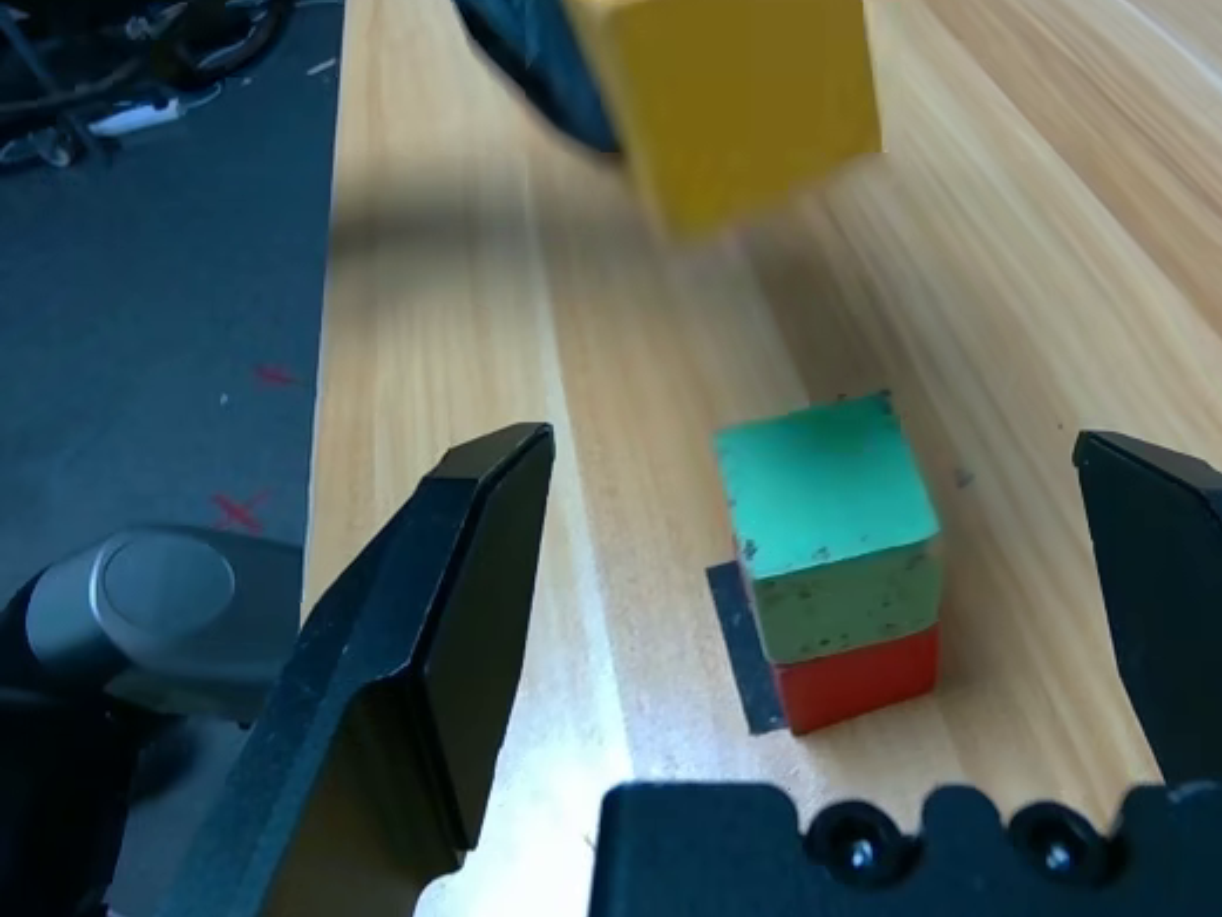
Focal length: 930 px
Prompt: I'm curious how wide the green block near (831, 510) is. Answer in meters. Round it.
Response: 0.04 m.

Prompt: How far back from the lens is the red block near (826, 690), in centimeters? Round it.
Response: 22 cm.

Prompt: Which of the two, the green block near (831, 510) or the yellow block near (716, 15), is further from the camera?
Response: The green block.

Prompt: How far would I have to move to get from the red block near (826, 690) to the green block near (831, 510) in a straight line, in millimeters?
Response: 54 mm.

